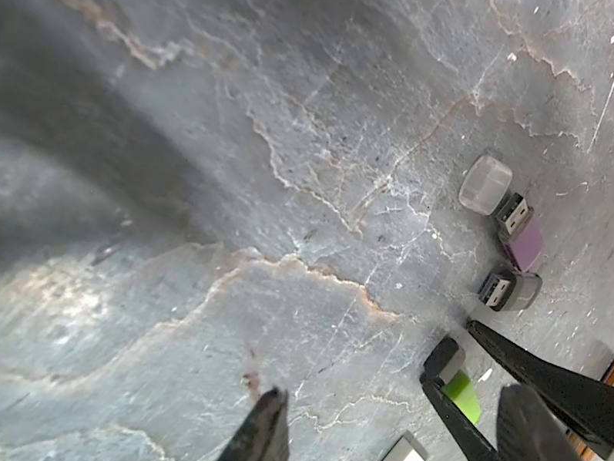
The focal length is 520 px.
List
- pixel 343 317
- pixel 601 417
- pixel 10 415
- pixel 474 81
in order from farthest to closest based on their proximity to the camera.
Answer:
1. pixel 601 417
2. pixel 343 317
3. pixel 474 81
4. pixel 10 415

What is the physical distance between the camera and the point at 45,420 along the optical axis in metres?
0.112

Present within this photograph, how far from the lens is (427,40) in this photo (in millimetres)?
114

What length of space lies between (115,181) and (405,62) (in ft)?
0.212

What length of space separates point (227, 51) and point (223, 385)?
0.082 metres

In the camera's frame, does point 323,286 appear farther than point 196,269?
Yes

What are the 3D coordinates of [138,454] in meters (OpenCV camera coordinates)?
(-0.036, 0.045, 0.135)

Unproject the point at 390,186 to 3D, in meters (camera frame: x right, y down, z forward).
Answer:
(0.023, -0.011, 0.137)

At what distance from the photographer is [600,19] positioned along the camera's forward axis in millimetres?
159

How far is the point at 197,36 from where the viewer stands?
0.274 ft

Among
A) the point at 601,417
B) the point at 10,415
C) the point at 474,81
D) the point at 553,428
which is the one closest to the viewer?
the point at 553,428

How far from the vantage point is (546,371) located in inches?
7.74

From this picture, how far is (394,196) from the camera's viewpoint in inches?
5.54

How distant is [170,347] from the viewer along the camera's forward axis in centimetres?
12.1

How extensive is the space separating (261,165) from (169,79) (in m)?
0.027

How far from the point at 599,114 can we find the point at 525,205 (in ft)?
0.198

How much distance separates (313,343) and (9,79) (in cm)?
10.4

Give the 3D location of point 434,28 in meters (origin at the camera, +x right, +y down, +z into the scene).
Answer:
(0.030, -0.044, 0.113)

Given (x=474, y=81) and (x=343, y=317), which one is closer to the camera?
(x=474, y=81)

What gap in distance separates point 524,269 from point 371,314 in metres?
0.086

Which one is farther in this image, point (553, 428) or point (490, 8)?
point (490, 8)

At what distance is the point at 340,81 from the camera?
4.18 inches

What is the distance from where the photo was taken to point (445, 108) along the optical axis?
5.23 inches
